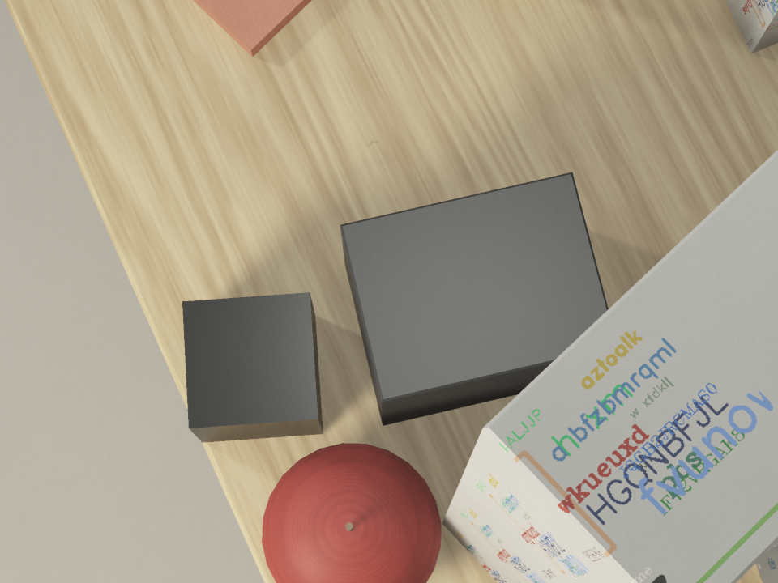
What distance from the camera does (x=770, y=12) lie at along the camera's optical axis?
25.62 inches

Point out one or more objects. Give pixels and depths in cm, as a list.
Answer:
- box (471, 294): 60.3 cm

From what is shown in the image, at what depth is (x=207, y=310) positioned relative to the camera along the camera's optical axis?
24.60 inches

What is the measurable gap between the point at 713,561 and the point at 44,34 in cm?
42.4

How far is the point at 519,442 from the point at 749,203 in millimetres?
70

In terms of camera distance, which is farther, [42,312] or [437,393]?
[42,312]

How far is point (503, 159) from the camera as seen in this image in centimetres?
68.3

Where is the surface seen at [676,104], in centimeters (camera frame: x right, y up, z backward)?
(11.2, 7.3, -68.7)

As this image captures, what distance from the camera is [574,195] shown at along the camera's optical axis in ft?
1.999

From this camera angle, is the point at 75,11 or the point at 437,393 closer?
the point at 437,393

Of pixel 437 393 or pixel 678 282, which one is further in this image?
pixel 437 393

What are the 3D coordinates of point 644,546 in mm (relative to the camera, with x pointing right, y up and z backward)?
(51, -51, -354)

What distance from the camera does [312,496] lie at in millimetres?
602

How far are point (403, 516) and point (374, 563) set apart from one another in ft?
0.062

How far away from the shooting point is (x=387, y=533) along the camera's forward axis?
59.8cm

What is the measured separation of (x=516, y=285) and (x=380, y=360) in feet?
0.175

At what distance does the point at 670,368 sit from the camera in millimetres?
361

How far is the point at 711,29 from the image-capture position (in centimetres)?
69.3
